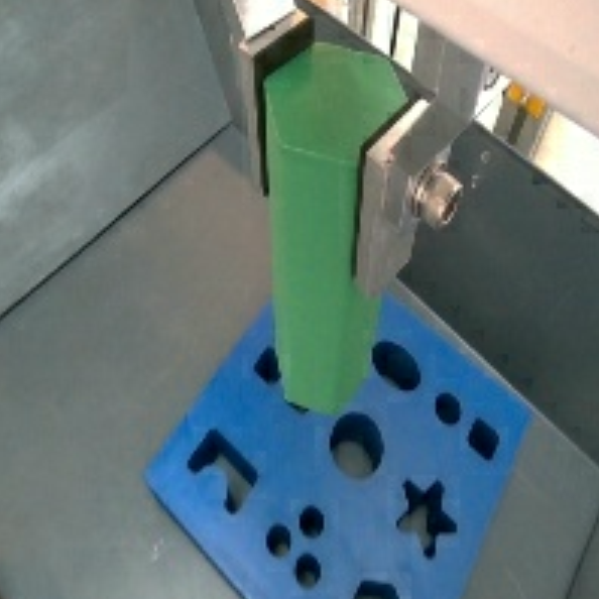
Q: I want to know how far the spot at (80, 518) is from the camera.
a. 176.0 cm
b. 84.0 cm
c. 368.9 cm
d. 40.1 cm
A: d
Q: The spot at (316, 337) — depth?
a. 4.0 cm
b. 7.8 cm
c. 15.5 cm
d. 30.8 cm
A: c
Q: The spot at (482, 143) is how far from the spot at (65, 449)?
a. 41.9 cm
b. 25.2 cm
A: a
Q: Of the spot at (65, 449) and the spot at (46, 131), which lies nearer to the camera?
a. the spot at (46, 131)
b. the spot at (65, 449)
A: b
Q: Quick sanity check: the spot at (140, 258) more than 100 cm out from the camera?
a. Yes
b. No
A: b
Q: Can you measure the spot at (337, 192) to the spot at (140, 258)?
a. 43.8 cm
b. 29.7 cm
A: a
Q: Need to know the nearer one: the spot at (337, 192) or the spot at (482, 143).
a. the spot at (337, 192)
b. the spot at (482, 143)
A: a
